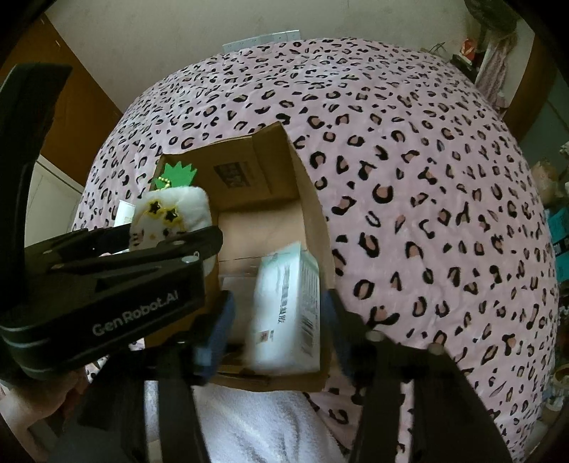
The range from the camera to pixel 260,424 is 7.4 inches.
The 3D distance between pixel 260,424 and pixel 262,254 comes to 9.3 inches.
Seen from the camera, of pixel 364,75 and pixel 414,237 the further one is pixel 364,75.
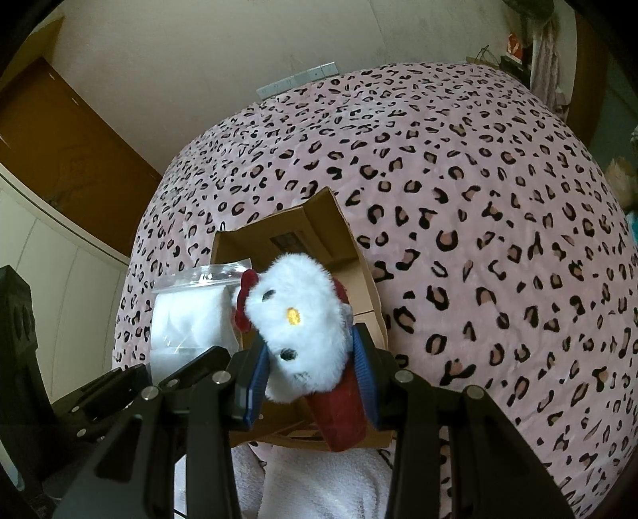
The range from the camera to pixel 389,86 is 22.2 inches.
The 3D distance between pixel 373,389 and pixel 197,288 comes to 5.2 inches.
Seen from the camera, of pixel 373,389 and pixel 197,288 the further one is pixel 197,288.
